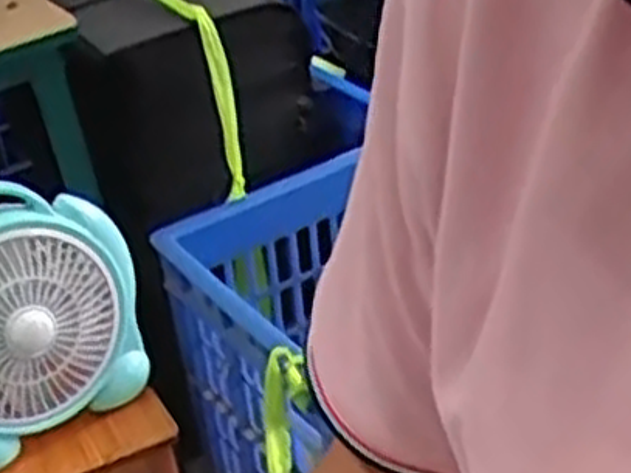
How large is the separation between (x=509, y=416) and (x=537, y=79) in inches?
3.27

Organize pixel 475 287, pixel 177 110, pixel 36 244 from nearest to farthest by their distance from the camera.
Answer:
pixel 475 287 → pixel 36 244 → pixel 177 110

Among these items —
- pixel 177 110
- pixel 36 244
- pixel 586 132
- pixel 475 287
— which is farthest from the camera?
pixel 177 110

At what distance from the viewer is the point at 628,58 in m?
0.25

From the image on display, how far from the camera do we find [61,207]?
3.204 ft

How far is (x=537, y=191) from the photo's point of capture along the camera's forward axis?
26.5 centimetres

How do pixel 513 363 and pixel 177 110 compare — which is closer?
pixel 513 363

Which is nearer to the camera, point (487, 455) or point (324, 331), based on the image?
point (487, 455)

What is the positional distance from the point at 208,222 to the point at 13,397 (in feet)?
1.08

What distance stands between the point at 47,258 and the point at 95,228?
0.06m

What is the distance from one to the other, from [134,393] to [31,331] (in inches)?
5.54

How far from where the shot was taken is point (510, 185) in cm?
27.2

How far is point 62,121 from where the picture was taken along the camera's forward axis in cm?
112.0

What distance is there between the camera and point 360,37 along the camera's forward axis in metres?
1.67

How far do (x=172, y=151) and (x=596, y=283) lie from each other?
104.4 centimetres

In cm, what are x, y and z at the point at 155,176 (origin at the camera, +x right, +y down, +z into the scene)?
(-18.2, -6.9, 125.3)

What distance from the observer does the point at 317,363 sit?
430 mm

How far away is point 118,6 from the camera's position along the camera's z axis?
130.0 centimetres

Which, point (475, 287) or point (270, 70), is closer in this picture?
point (475, 287)

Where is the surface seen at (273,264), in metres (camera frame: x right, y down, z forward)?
(-0.049, 0.032, 1.283)

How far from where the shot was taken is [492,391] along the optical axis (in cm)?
28.8

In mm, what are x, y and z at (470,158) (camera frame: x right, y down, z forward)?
(38, -19, 281)

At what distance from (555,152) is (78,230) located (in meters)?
0.77
